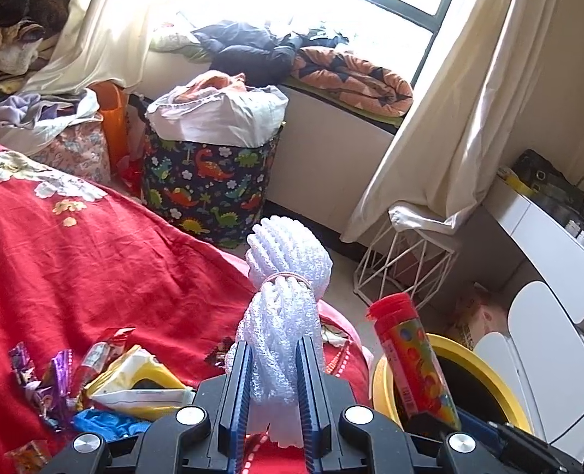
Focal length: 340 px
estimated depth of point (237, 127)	1.08m
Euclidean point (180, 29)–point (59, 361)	1.79m
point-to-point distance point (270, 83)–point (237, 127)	0.41m
